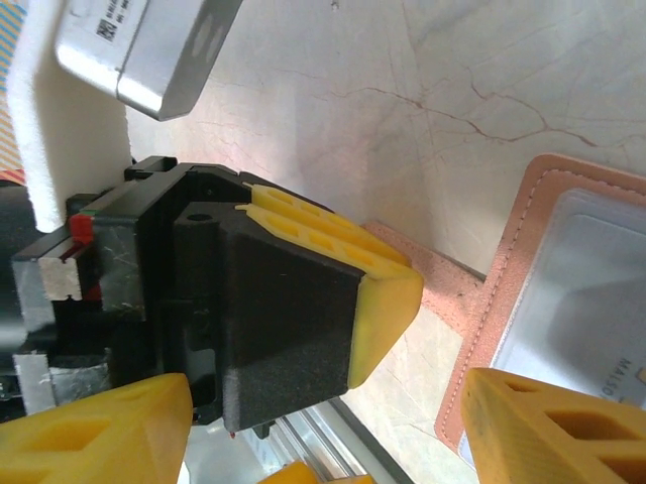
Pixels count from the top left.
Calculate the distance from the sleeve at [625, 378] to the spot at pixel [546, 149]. 56 millimetres
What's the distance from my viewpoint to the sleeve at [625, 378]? 89 millimetres
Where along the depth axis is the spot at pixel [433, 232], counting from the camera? 132 millimetres
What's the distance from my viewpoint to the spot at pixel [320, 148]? 172 millimetres
